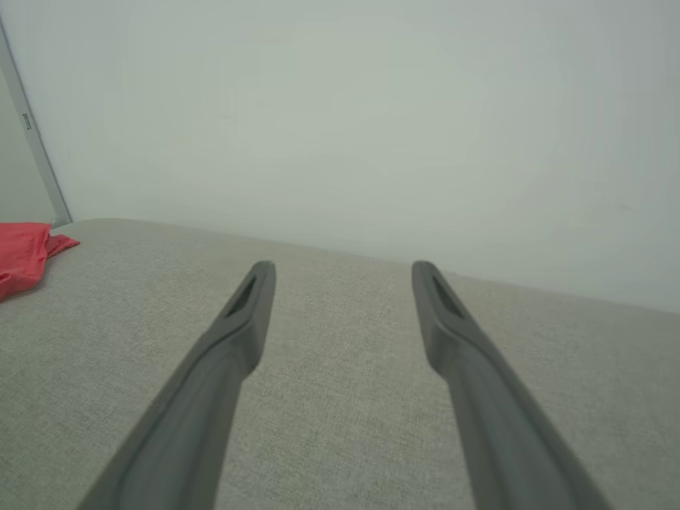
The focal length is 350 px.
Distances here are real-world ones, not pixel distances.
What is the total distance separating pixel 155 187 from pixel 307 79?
448mm

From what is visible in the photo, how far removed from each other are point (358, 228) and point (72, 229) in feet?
1.622

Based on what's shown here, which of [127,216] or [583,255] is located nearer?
[583,255]

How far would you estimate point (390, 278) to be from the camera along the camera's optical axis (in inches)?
16.83

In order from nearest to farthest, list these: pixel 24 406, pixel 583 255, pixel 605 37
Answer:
pixel 24 406, pixel 605 37, pixel 583 255

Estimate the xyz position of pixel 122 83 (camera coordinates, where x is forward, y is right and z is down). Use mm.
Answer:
(686, -442, -348)

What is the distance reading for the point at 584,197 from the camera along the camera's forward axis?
1.607 feet

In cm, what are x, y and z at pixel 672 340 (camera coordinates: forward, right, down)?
(33.2, 33.3, 8.6)

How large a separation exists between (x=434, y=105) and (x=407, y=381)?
40.5cm

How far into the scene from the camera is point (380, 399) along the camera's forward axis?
0.863 feet

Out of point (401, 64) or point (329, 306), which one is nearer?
point (329, 306)

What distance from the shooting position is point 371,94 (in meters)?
0.531

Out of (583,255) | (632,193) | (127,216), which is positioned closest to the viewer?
(632,193)

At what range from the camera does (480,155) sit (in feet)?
1.689

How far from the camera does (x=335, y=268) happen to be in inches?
17.44

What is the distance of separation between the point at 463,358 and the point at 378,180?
1.756ft

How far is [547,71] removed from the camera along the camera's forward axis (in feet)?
1.451

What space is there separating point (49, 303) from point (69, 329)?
6.8cm

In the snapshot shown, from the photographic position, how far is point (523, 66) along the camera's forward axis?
1.472ft

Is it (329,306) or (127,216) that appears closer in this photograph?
(329,306)

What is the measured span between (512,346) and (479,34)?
1.321 feet

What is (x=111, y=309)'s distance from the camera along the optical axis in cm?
36.1

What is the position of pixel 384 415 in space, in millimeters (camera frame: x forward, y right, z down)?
(251, 33, 116)
